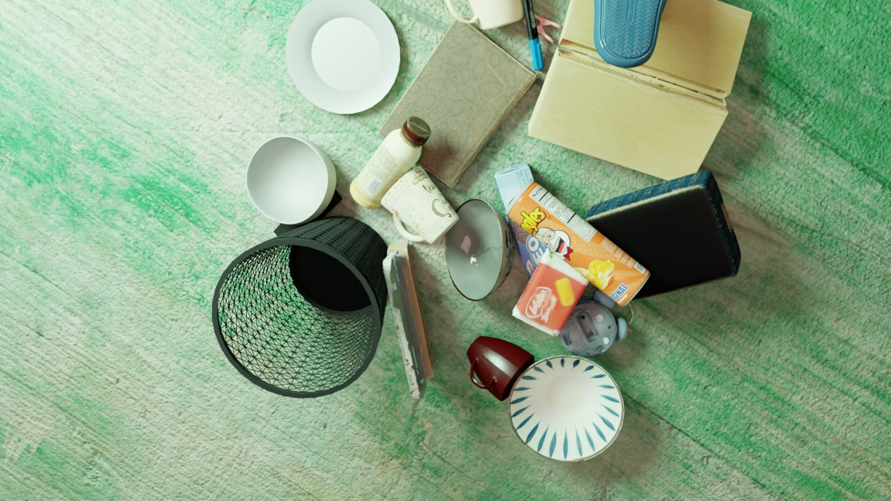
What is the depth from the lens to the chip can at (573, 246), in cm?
99.4
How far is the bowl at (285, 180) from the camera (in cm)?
108.4
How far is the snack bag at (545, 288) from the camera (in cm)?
104.2
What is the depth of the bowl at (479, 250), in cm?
106.6
